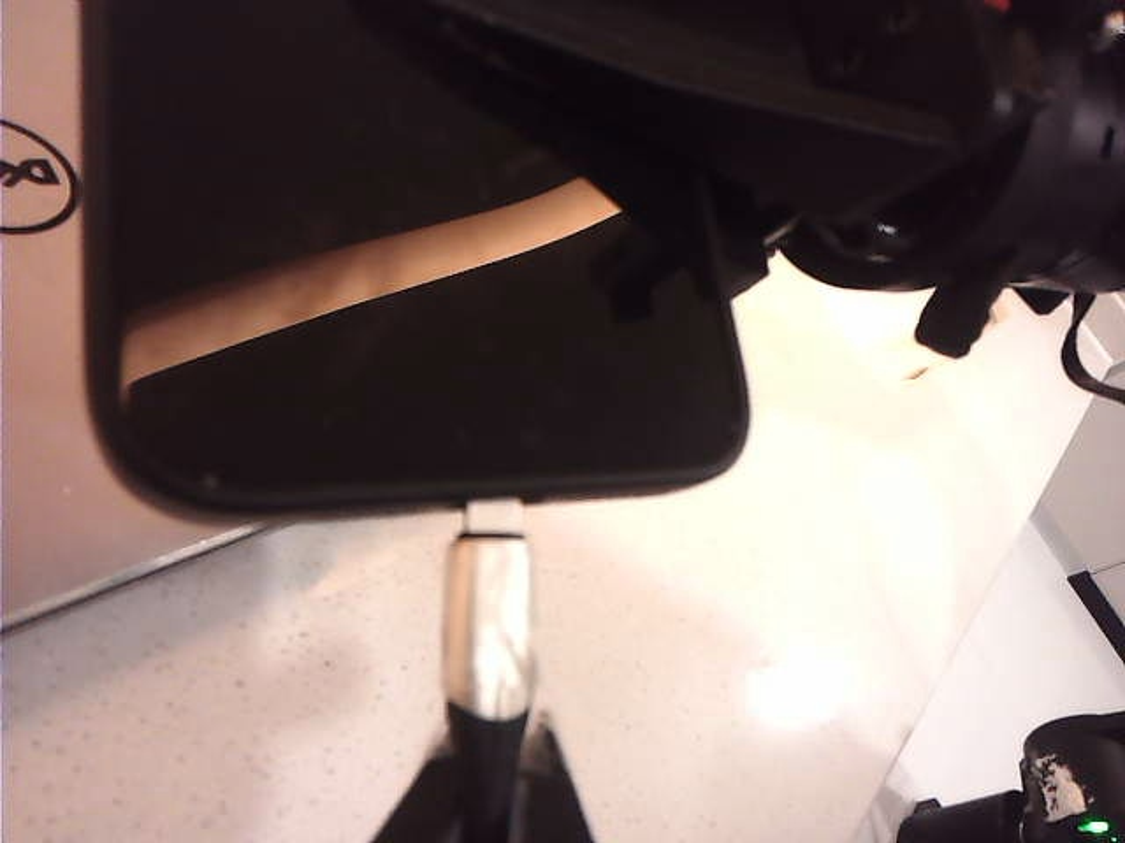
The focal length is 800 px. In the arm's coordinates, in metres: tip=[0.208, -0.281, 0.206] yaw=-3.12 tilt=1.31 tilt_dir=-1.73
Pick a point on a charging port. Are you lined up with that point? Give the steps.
Charging port: pixel (494, 515)
Where the gripper would land if it went straight down: below the picture
Offset right in the picture ≈ -0.013 m
Offset up in the picture ≈ 0.018 m
Picture right, in the arm's axes = (cos(yaw), sin(yaw)) = (cos(-3.12), sin(-3.12)) = (-1.000, -0.022)
Picture up, in the arm's axes = (-sin(yaw), cos(yaw)) = (0.022, -1.000)
Move = offset right × picture right + offset up × picture up = -0.013 × (-1.000, -0.022) + 0.018 × (0.022, -1.000) = (0.013, -0.018) m
Target = tip + move = (0.208, -0.281) + (0.013, -0.018) = (0.221, -0.299) m
Distance to move = √(0.013² + (-0.018)²) = 0.022 m
Lined up (within 0.02 m)? 0.022 ≥ 0.02, so no
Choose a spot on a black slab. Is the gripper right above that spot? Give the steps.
Black slab: pixel (422, 264)
Where the gripper would land if it went straight down: below the picture
Offset right in the picture ≈ -0.030 m
Offset up in the picture ≈ 0.042 m
Picture right, in the arm's axes = (cos(yaw), sin(yaw)) = (cos(-3.12), sin(-3.12)) = (-1.000, -0.022)
Picture up, in the arm's axes = (-sin(yaw), cos(yaw)) = (0.022, -1.000)
Move = offset right × picture right + offset up × picture up = -0.030 × (-1.000, -0.022) + 0.042 × (0.022, -1.000) = (0.031, -0.041) m
Target = tip + move = (0.208, -0.281) + (0.031, -0.041) = (0.239, -0.322) m
Distance to move = √(0.031² + (-0.041)²) = 0.051 m
Lined up (within 0.02 m)? 0.051 ≥ 0.02, so no
